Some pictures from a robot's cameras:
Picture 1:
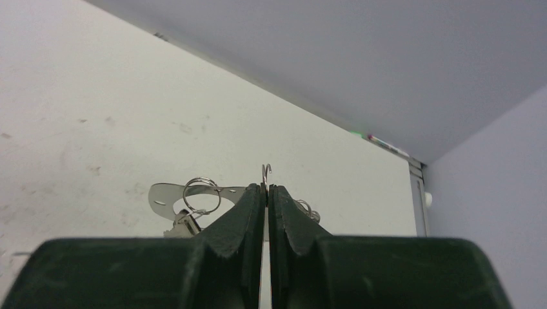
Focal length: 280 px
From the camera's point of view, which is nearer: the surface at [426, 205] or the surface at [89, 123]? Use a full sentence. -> From the camera's viewpoint, the closer of the surface at [426, 205] and the surface at [89, 123] is the surface at [89, 123].
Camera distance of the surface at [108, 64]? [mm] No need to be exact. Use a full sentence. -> Looking through the camera, the surface at [108, 64] is about 529 millimeters away.
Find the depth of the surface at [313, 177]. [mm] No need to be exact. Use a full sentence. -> The distance between the camera and the surface at [313, 177] comes out to 559 millimeters.
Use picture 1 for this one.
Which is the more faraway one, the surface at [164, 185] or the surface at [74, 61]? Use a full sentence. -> Of the two, the surface at [164, 185] and the surface at [74, 61], the farther is the surface at [74, 61].
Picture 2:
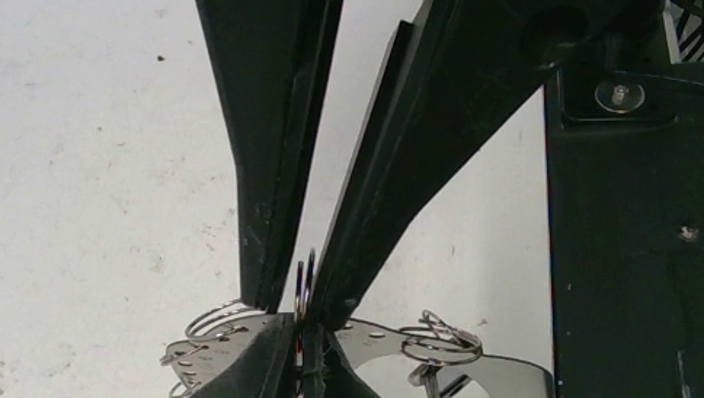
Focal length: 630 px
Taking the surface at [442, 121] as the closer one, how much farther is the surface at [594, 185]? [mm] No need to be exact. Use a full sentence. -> How much farther the surface at [594, 185] is than the surface at [442, 121] from the camera: 302 millimeters.
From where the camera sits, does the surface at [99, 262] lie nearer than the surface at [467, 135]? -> No.
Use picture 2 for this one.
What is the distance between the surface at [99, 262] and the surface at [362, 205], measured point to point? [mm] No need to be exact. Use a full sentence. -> The real-world distance between the surface at [99, 262] and the surface at [362, 205] is approximately 368 millimeters.
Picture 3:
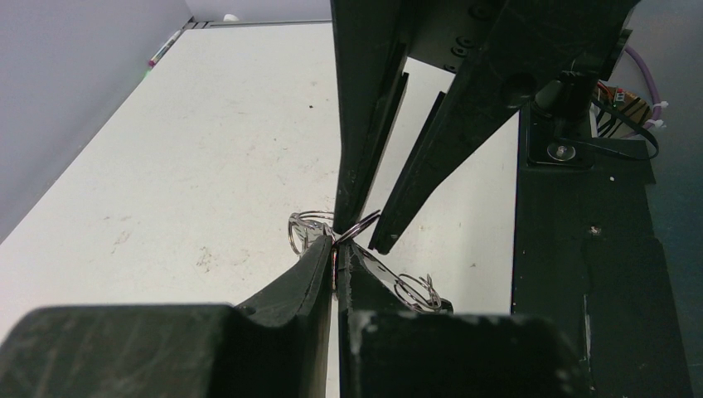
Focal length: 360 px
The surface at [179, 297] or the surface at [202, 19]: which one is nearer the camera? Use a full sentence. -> Depth-wise, of the surface at [179, 297] and the surface at [202, 19], the nearer is the surface at [179, 297].
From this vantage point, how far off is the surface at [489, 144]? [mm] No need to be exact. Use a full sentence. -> The z-distance from the camera to the surface at [489, 144] is 460 millimeters.
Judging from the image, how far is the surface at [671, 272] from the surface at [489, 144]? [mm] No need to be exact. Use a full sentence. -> Between the surface at [671, 272] and the surface at [489, 144], the distance is 225 millimeters.
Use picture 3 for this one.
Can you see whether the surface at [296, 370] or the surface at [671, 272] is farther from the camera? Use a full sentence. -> Of the two, the surface at [296, 370] and the surface at [671, 272], the farther is the surface at [671, 272].
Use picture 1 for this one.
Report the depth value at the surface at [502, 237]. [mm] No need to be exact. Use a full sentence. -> The depth at the surface at [502, 237] is 493 millimeters.
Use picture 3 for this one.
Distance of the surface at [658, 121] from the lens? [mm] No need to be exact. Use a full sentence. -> The estimated depth of the surface at [658, 121] from the camera is 419 millimeters.
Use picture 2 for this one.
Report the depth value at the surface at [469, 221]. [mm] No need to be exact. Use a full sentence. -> The camera is separated from the surface at [469, 221] by 400 millimeters.
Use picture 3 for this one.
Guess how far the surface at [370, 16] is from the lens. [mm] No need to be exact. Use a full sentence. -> The distance from the camera to the surface at [370, 16] is 88 millimeters.
